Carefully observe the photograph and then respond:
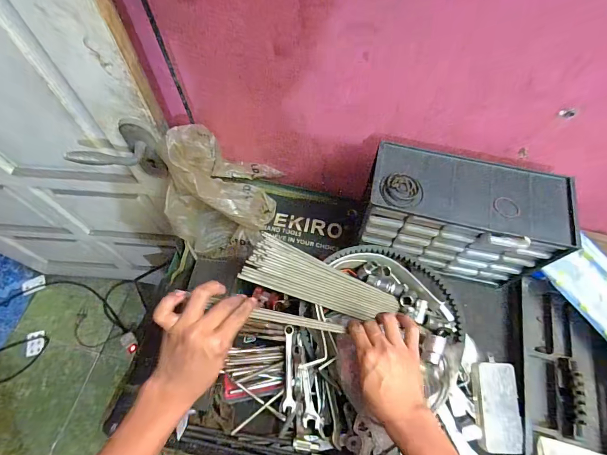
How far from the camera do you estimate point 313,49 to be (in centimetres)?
47.5

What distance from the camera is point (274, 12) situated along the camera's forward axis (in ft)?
1.462

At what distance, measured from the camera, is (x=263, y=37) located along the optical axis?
1.561 ft

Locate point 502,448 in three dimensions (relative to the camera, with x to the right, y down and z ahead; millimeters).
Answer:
(299, 332, 517)

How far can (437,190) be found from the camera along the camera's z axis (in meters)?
0.513

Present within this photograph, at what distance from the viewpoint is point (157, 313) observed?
381mm

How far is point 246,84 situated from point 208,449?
57.3 centimetres

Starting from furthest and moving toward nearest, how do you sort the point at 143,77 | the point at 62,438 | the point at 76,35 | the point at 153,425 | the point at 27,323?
1. the point at 27,323
2. the point at 62,438
3. the point at 143,77
4. the point at 76,35
5. the point at 153,425

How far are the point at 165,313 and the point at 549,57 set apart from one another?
538mm

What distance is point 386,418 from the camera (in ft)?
1.376

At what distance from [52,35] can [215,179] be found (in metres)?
0.296

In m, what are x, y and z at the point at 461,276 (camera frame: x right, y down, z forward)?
(0.296, 0.091, 0.645)

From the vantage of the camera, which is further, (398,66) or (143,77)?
(143,77)

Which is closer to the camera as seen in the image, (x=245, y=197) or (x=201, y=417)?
(x=201, y=417)

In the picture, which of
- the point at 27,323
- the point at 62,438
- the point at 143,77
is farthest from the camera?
the point at 27,323

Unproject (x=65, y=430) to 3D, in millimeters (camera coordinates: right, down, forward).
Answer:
(-810, 692, 1172)

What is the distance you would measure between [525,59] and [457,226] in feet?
0.735

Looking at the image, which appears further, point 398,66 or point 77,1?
point 398,66

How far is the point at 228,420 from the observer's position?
1.786 ft

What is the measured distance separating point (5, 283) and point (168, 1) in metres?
1.452

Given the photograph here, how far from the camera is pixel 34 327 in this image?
1.315 meters

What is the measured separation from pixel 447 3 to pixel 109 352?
4.791 feet

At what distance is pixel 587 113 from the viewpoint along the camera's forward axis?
18.65 inches
